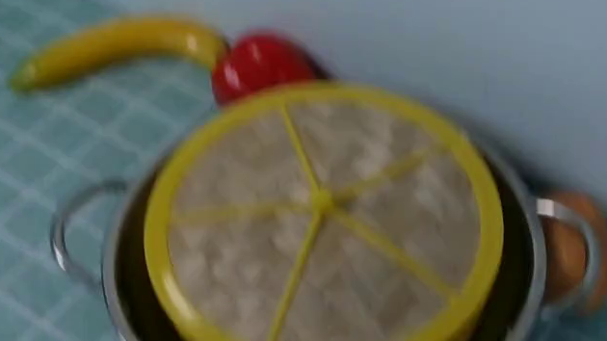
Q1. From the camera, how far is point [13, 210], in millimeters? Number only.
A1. 631

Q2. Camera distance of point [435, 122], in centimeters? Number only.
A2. 54.4

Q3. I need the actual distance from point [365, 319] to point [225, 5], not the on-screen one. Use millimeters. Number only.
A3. 354

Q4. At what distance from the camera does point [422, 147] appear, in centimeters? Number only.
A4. 53.3

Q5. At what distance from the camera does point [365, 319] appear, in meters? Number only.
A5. 0.470

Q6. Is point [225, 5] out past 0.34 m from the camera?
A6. yes

